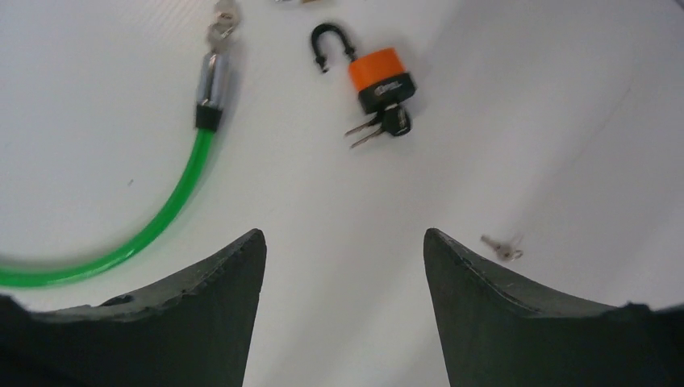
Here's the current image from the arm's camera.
Operator: With a barrier placed midway between the orange padlock at column 381, row 76 and the metal barrel at column 211, row 85, which side of it in the image, right or left, would the arm reach to grab the metal barrel at column 211, row 85?
Robot: left
Operator: Scanning the photo from the right edge inward, does the orange padlock at column 381, row 76 show up earlier than the loose key at column 502, row 247?
Robot: no
Operator: If the robot grabbed at the view's centre and missed the metal barrel at column 211, row 85, on which side of the metal barrel at column 211, row 85 did that attempt land, left or right?
Robot: right
Operator: Are both of these false from the camera's view: 'the loose key at column 502, row 247 is left of the gripper' and 'the gripper is right of the loose key at column 502, row 247'?
Robot: yes
